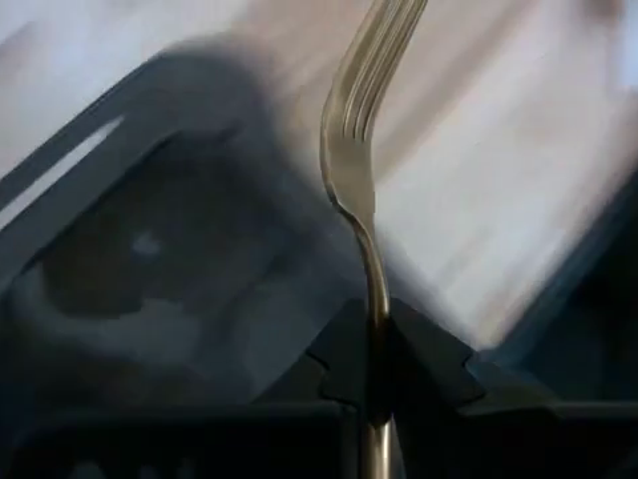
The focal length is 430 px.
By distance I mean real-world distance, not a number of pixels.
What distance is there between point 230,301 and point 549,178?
0.688 ft

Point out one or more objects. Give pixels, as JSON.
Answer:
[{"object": "gold fork", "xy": [359, 160]}]

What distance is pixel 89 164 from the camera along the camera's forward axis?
180mm

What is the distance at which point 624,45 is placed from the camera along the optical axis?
0.276 meters

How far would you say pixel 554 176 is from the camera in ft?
0.882

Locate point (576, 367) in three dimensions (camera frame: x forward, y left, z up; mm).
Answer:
(297, -183, -92)

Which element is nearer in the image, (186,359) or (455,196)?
(186,359)

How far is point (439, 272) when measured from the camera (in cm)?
24.6

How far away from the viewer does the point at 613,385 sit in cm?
31.2

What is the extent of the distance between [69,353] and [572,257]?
0.296 meters

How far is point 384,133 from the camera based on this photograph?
0.735 ft

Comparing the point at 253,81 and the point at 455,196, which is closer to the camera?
the point at 253,81

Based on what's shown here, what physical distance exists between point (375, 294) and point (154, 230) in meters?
0.125

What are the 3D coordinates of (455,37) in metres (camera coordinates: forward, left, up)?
(0.232, -0.074, 0.110)

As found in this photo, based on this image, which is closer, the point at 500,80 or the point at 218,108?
the point at 218,108

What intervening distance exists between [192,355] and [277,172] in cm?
9.5

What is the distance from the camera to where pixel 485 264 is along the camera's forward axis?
0.845ft

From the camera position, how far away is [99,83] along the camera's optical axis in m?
0.177
